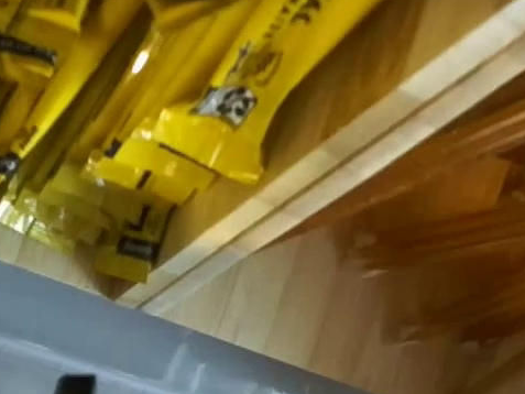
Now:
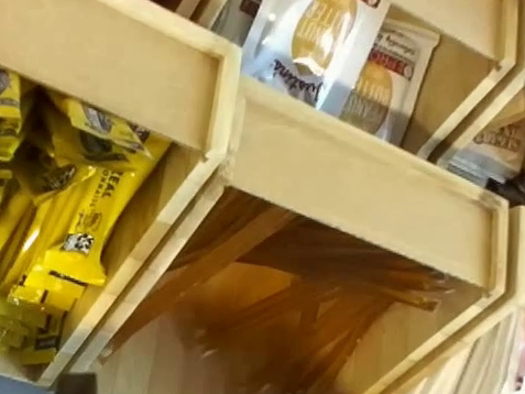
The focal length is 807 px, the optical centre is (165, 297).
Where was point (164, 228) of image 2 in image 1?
[407, 106]
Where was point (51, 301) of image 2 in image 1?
[153, 186]
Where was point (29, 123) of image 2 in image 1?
out of view
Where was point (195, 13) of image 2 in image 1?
out of view
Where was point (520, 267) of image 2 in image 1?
out of view
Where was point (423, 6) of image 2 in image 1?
out of view
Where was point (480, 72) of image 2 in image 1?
out of view
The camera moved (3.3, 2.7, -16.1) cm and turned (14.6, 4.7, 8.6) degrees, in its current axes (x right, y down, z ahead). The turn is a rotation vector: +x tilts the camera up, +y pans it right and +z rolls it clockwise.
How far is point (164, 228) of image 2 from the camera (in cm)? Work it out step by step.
Match in image 1: (407, 106)
Lens distortion: small
Without the rotation = (407, 106) rotated by (-14.6, -4.7, -8.6) degrees = (316, 289)
Shift in x = 316 - 164 = 152 px
Pixels from centre = 316 - 165 = 151 px
Depth = (focal length * move right - pixels from centre * move ahead) / shift = (807 * 3.3 - 151 * (-16.1)) / 152 = (2663.1 - (-2431.1)) / 152 = 5094.2 / 152 = 33.5 cm
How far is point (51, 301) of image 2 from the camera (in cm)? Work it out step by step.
Match in image 1: (153, 186)
Lens distortion: small
Without the rotation = (153, 186) rotated by (-14.6, -4.7, -8.6) degrees = (86, 400)
Shift in y = 400 - 301 = 99 px
Pixels from centre = 400 - 297 = 103 px
Depth = (focal length * move down - pixels from centre * move ahead) / shift = (807 * 2.7 - 103 * (-16.1)) / 99 = (2178.9 - (-1658.3)) / 99 = 3837.2 / 99 = 38.8 cm
